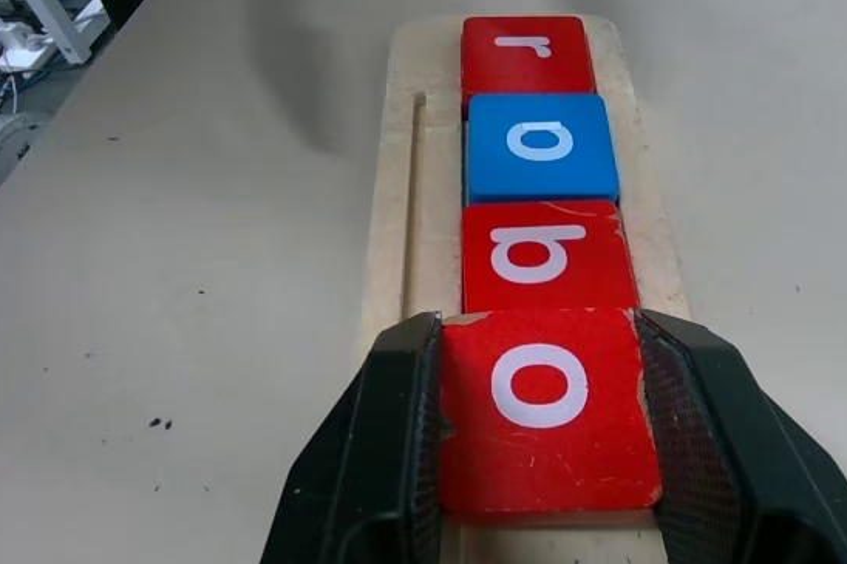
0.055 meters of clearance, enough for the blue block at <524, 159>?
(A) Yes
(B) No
(A) Yes
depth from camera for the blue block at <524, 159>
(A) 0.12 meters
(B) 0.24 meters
(A) 0.12 meters
